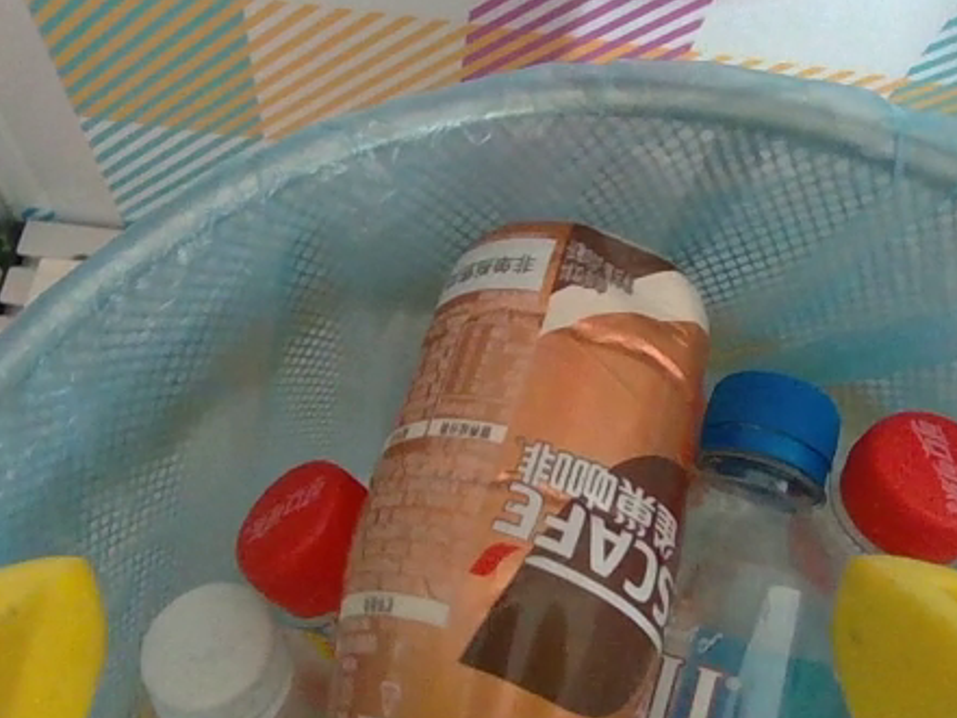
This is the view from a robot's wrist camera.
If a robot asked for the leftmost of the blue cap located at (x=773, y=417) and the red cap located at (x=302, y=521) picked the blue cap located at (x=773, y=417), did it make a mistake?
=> yes
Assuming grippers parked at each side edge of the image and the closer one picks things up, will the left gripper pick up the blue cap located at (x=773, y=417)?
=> no
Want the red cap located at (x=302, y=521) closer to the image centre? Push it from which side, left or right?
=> left
